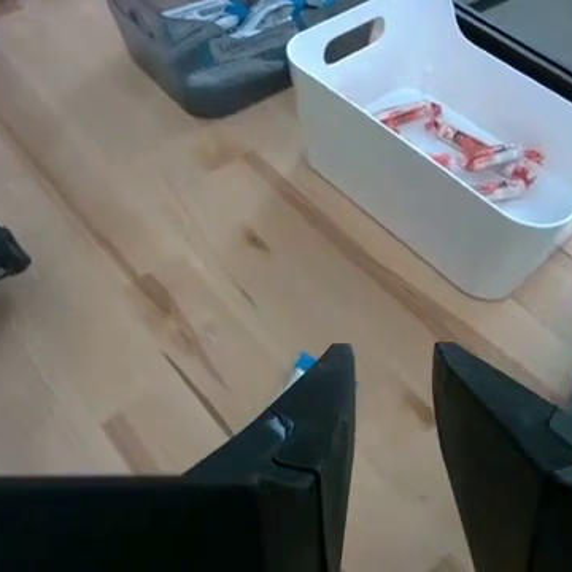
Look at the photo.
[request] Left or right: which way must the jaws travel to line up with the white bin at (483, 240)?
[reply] right
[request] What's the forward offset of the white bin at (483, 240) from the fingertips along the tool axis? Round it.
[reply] Still 0.16 metres.
